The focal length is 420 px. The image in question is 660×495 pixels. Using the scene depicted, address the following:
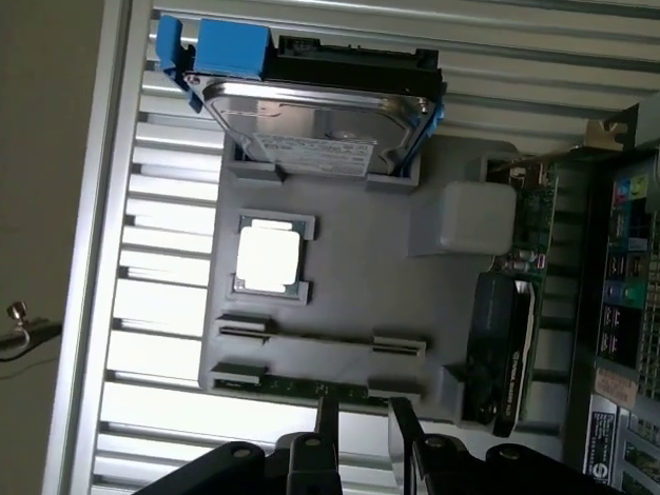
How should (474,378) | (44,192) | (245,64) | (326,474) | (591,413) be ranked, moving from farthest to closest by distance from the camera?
(44,192) > (591,413) > (474,378) > (245,64) > (326,474)

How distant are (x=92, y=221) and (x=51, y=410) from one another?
3.968 ft

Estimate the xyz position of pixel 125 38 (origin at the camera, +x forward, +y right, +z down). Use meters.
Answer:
(0.328, -0.162, -0.166)

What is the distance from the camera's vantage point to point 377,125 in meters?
0.182

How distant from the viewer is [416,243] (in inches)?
10.43

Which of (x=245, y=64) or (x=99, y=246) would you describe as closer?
(x=245, y=64)

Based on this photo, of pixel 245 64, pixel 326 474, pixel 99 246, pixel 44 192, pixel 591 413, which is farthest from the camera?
pixel 44 192

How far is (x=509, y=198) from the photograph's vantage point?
0.544 ft

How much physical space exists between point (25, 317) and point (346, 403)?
45.9 cm

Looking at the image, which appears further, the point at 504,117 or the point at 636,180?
the point at 504,117

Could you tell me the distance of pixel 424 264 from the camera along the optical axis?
30.4cm

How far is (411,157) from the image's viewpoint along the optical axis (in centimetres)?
25.5

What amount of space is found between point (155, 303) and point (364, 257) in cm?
16.3

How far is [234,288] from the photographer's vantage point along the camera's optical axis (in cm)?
29.7

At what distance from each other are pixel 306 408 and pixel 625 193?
0.270m

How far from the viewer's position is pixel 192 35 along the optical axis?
0.323 metres

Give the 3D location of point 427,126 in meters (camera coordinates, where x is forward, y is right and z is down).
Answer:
(0.184, 0.043, -0.053)

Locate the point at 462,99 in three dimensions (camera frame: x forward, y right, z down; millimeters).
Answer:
(314, 100, -112)

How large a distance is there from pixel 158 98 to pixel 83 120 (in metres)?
1.102

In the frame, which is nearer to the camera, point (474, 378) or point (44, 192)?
point (474, 378)

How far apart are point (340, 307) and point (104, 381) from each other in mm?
191

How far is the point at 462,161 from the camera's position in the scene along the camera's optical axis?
1.009 ft

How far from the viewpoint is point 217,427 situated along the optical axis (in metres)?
0.310
